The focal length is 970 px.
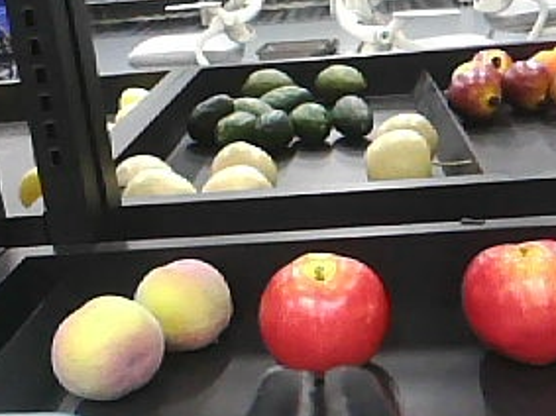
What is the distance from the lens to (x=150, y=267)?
0.86 meters

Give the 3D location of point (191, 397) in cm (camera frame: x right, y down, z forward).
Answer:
(-6.5, 14.3, 73.9)

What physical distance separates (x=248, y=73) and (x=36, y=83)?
79.1cm

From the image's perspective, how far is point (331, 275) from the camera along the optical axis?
721 mm

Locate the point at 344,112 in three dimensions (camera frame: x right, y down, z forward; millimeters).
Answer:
(92, -132, 1345)

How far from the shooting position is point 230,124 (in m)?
1.33

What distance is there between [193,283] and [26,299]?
0.16 meters

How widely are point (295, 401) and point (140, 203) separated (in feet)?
2.81

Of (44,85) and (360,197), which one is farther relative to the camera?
(360,197)

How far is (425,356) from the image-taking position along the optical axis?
29.80 inches

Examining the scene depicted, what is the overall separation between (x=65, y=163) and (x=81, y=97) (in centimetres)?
6.2

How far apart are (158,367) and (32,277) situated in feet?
0.56

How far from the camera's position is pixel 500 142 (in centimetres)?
127.5

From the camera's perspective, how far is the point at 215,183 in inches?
39.98

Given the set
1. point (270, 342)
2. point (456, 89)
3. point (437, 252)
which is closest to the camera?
point (270, 342)

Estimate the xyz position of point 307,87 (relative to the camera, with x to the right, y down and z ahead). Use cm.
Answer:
(4.7, -19.7, 158.6)

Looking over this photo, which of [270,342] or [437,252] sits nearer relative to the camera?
[270,342]

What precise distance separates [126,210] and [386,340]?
0.30m

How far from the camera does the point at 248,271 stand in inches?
33.11

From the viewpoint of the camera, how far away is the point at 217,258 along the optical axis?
0.84 meters

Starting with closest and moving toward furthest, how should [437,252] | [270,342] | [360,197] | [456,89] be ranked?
[270,342] → [437,252] → [360,197] → [456,89]

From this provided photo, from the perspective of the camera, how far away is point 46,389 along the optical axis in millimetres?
774

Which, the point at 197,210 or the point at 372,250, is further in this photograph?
the point at 197,210
